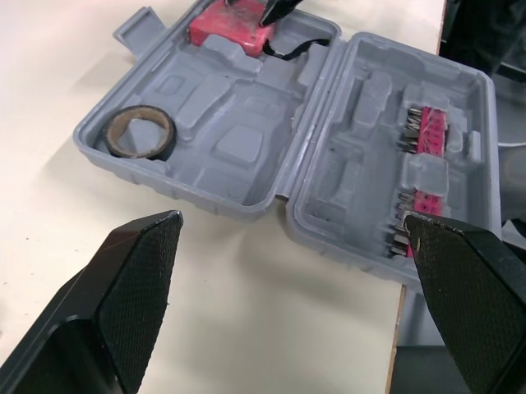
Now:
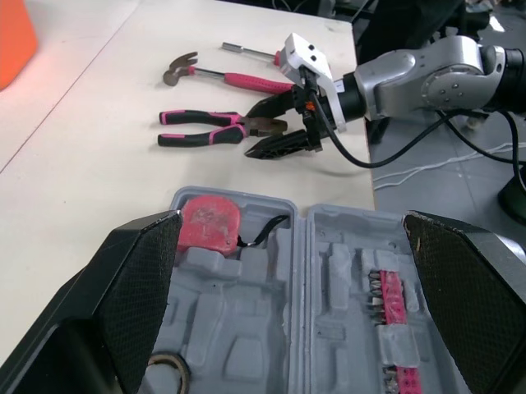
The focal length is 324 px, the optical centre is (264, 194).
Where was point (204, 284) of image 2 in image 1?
[216, 72]
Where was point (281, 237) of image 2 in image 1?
[314, 50]
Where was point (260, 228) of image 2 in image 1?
[293, 46]
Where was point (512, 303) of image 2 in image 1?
on the gripper
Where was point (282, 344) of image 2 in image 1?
[286, 140]
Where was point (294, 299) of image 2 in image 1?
[313, 101]
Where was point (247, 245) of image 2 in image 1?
[274, 54]
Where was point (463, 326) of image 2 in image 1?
on the gripper
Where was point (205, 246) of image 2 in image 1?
[226, 36]
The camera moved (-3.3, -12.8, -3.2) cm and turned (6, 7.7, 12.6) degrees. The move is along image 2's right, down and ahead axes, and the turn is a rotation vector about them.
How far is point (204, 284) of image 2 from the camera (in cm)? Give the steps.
Match in image 1: (216, 72)
Lens distortion: small
Corrected for the turn = (216, 72) rotated by (-6, -7.7, -12.6) degrees = (151, 124)
Shift in y = 124 − 284 = -160 px
Pixels from centre = 124 − 194 = -70 px
Depth = (focal length × move down − pixels from centre × move ahead) / shift = (324 × (-12.8) − (-70) × (-3.2)) / (-160) = (-4147.2 − 224) / (-160) = -4371.2 / (-160) = 27.3 cm
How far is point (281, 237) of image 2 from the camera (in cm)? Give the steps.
Match in image 1: (314, 50)
Lens distortion: small
Corrected for the turn = (314, 50) rotated by (-6, -7.7, -12.6) degrees = (242, 87)
Shift in y = 87 − 237 = -150 px
Pixels from centre = 87 − 194 = -107 px
Depth = (focal length × move down − pixels from centre × move ahead) / shift = (324 × (-12.8) − (-107) × (-3.2)) / (-150) = (-4147.2 − 342.4) / (-150) = -4489.6 / (-150) = 29.9 cm
